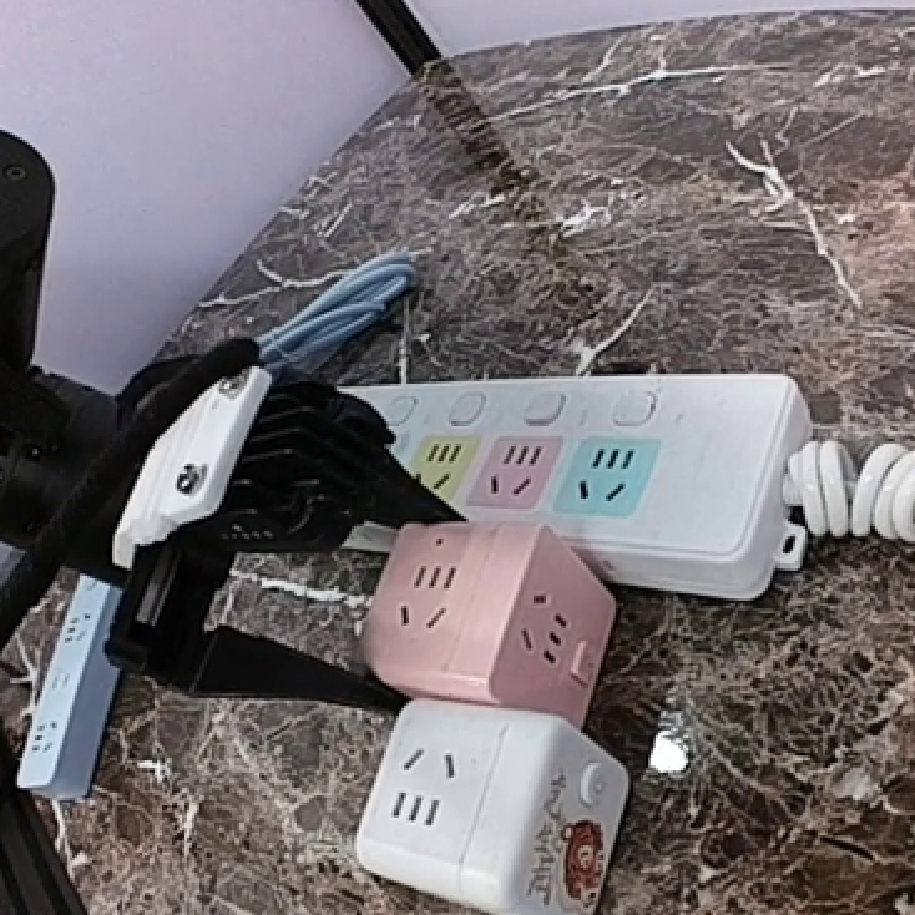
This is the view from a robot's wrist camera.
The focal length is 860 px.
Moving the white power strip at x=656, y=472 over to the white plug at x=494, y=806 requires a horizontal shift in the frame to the left.
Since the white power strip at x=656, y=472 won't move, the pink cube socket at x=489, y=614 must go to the right in the image to meet it.
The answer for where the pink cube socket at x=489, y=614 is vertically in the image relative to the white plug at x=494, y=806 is up.
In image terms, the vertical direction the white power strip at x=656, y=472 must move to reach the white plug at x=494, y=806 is down.
